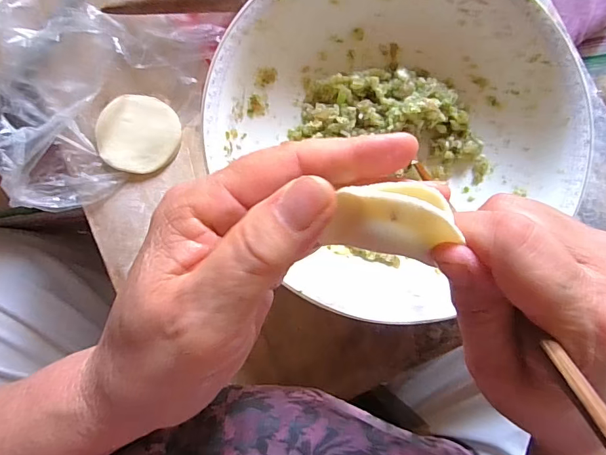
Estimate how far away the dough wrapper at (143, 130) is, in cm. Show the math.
Edges: (94, 134), (182, 134)
Actual span ≈ 6.3 cm
Span in the image = 182 - 94 = 88 px
Focal length ≈ 420 px
Depth = focal length × actual span / span in the image = 420 × 6.3 / 88 = 30.1 cm
